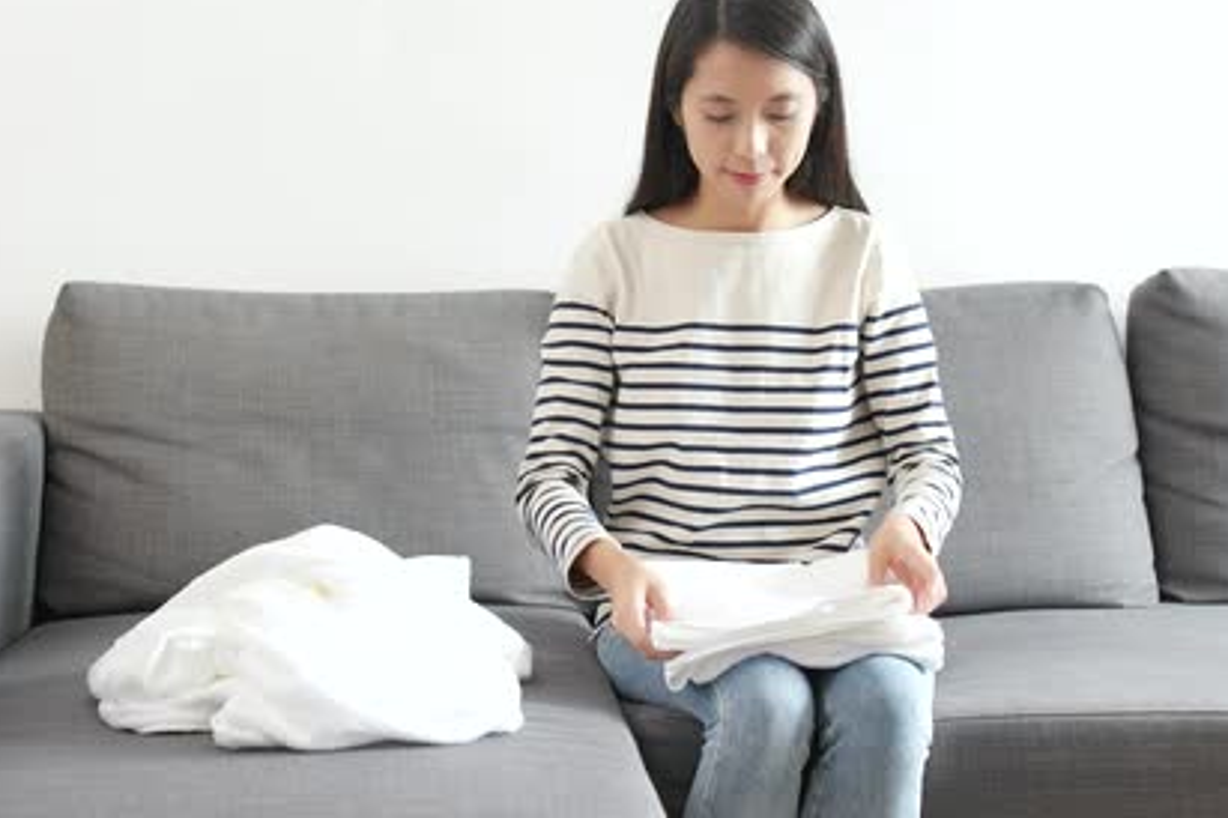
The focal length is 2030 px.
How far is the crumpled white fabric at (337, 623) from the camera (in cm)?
171.6
